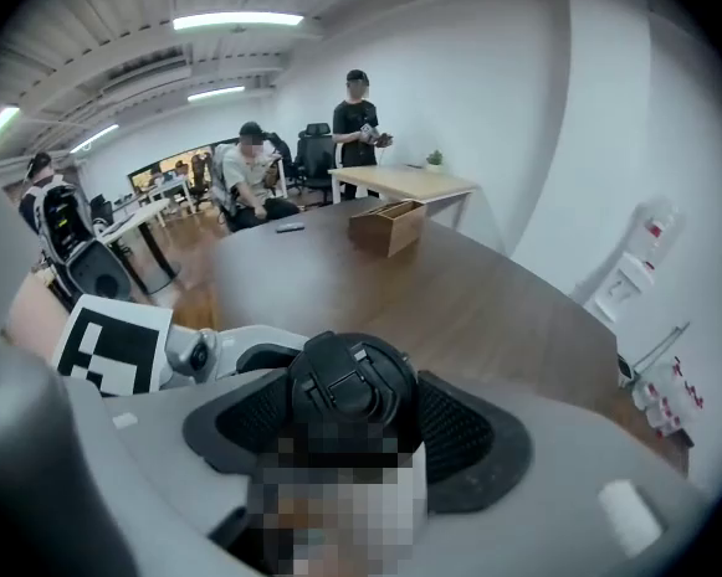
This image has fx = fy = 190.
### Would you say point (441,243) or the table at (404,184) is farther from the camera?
the table at (404,184)

